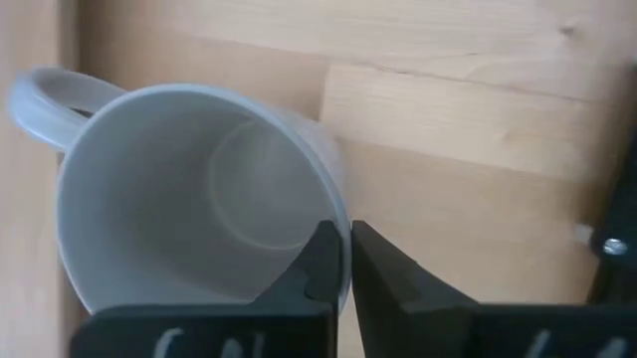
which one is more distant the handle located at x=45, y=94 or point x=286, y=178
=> Point x=286, y=178.
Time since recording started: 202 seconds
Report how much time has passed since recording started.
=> 202 seconds have passed since recording started.
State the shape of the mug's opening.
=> Round, slightly oval from this angle
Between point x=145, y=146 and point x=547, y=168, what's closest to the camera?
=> Point x=145, y=146.
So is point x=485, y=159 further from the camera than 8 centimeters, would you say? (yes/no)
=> Yes.
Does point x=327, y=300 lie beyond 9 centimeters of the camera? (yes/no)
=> No.
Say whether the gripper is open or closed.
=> The gripper is closed, with its finger tips together at the rim of the mug.
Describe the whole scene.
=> A pale grey mug lies tilted on a light wooden surface, with its open end towards the camera and its handle at the upper left. The black fingers of a gripper come in from the bottom and meet at the mug's rim. Another dark object with a small round metallic fastener is partly visible at the right edge.
